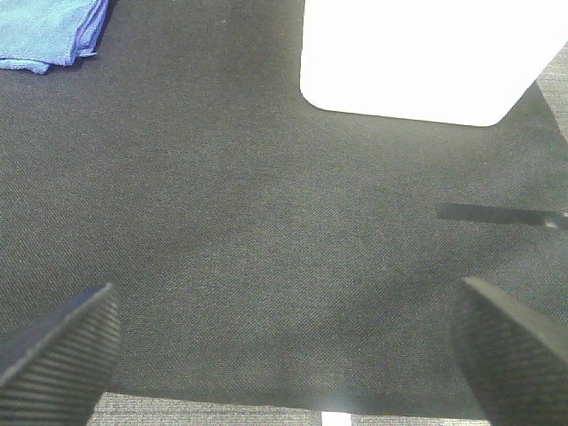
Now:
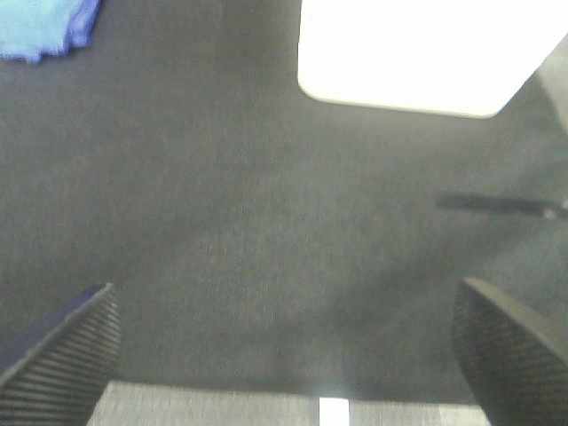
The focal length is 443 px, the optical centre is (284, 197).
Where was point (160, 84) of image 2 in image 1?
[164, 96]
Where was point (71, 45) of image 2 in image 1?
[77, 56]
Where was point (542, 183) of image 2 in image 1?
[543, 193]
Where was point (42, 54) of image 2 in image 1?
[48, 64]
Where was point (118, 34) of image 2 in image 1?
[123, 46]
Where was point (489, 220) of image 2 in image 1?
[490, 230]
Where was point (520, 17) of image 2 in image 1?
[520, 30]
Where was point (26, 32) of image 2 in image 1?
[33, 44]
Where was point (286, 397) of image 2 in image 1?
[288, 407]
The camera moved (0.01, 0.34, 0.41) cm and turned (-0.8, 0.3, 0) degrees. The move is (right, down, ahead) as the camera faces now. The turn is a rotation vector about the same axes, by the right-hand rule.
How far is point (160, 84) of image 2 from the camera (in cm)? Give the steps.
Same point in image 1: (164, 96)
Lens distortion: small
Corrected for the turn = (164, 96) rotated by (0.8, -0.3, 0) degrees = (161, 89)
Shift in y = 89 - 84 = 5 px, too small to triangulate
Depth ≈ 46.0 cm
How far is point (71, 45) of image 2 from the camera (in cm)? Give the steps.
Same point in image 1: (77, 56)
Lens distortion: small
Corrected for the turn = (77, 56) rotated by (0.8, -0.3, 0) degrees = (73, 49)
Shift in y = 49 - 45 = 4 px, too small to triangulate
Depth ≈ 47.6 cm
